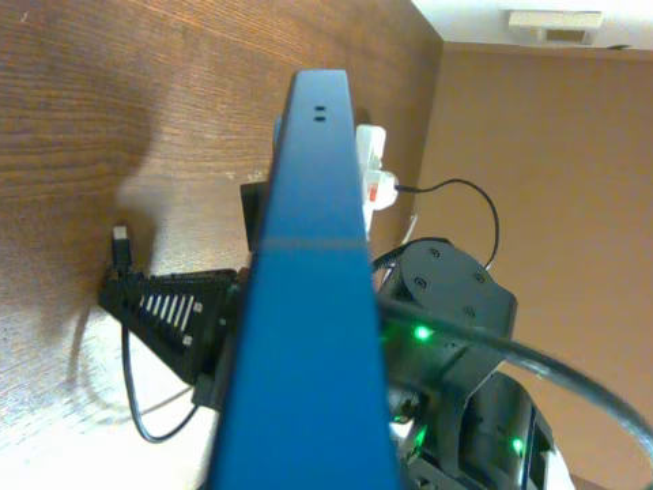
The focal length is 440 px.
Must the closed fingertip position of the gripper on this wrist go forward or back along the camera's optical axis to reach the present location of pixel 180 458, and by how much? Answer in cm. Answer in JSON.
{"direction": "back", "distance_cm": 2.2}

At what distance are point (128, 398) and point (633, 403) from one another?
92.4cm

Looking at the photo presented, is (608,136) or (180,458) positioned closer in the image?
(180,458)

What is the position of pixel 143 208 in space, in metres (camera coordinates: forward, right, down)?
(0.292, -0.121, -0.024)

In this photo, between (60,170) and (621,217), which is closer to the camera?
(60,170)

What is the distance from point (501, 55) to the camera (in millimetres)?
874

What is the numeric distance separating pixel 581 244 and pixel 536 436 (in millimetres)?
674

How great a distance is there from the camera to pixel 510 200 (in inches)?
35.05

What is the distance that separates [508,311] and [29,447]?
0.921 feet

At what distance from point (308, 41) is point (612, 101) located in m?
0.656

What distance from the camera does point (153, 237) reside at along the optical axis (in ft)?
1.001

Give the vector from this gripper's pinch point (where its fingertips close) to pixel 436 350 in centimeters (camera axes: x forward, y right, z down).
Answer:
(12.8, 5.7, 1.9)

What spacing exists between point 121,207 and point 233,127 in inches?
4.74

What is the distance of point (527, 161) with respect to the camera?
0.870 meters

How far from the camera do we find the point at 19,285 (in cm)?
22.8

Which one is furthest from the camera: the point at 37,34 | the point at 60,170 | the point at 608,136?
the point at 608,136

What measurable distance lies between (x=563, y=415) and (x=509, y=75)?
2.301 ft

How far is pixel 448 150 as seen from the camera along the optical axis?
3.065ft

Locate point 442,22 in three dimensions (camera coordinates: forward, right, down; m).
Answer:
(0.771, 0.204, -0.390)

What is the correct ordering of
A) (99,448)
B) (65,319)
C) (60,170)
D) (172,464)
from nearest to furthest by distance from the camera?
(172,464)
(60,170)
(65,319)
(99,448)

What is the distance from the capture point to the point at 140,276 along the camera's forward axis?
0.297 metres

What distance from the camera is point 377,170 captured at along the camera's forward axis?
0.586 m

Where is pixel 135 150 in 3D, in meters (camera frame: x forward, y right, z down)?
(0.276, -0.120, -0.059)

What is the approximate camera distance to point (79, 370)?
0.902 feet

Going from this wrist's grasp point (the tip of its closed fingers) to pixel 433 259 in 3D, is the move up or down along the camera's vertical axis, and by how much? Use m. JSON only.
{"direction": "up", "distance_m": 0.026}

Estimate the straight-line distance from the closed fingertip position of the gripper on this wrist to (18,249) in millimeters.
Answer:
205

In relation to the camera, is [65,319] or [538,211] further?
[538,211]
